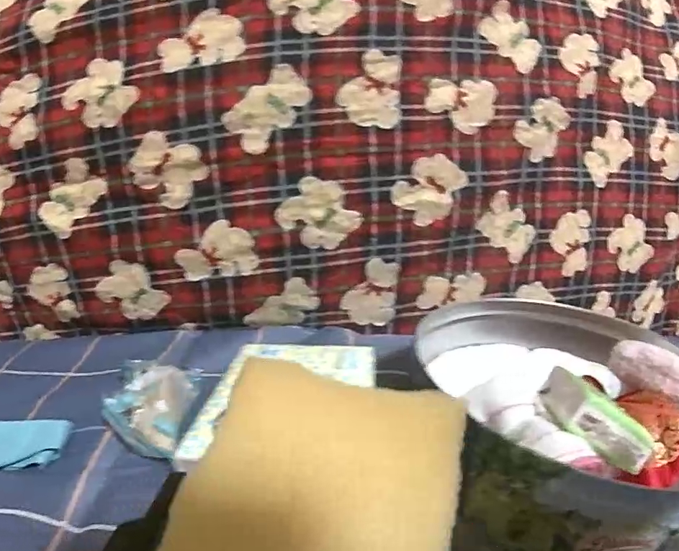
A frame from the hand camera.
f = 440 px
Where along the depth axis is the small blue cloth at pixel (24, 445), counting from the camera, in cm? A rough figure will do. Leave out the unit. 23
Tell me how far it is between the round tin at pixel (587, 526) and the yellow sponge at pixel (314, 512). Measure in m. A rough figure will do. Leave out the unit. 0.15
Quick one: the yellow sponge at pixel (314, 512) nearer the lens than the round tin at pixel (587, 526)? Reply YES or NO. YES
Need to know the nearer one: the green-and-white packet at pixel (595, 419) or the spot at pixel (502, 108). green-and-white packet at pixel (595, 419)
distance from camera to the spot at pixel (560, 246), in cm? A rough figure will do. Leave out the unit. 47
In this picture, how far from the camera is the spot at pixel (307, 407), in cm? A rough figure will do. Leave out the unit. 10
